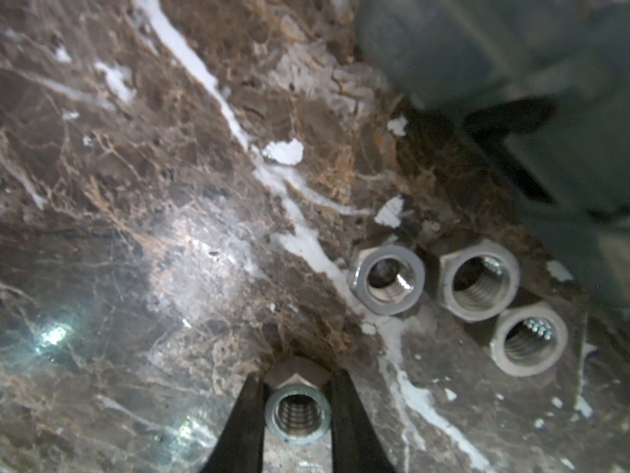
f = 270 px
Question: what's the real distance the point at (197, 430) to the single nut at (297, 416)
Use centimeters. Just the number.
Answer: 4.5

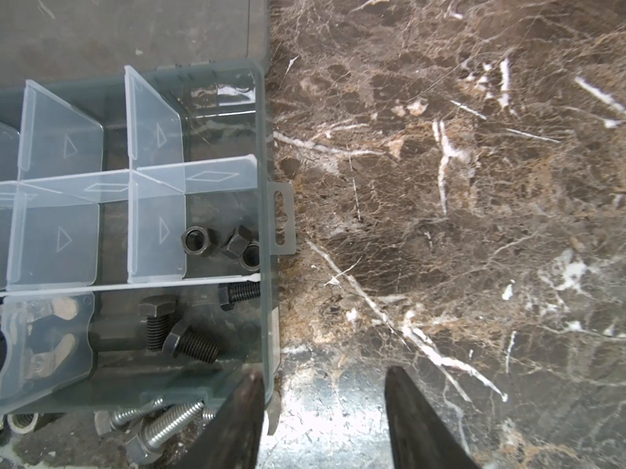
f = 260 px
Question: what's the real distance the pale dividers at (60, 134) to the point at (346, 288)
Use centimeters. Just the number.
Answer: 22.8

